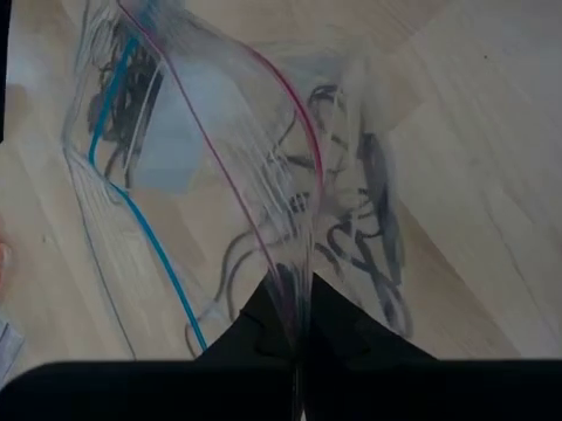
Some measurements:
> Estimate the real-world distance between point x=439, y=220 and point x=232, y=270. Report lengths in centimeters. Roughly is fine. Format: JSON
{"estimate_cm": 13}
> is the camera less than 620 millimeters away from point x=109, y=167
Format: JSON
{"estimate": true}
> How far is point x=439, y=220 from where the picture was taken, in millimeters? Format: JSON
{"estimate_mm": 207}
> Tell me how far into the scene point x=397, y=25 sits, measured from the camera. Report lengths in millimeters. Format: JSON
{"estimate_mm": 220}
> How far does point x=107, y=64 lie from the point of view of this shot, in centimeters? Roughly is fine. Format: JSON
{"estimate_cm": 31}
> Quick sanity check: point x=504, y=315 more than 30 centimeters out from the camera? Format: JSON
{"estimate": false}
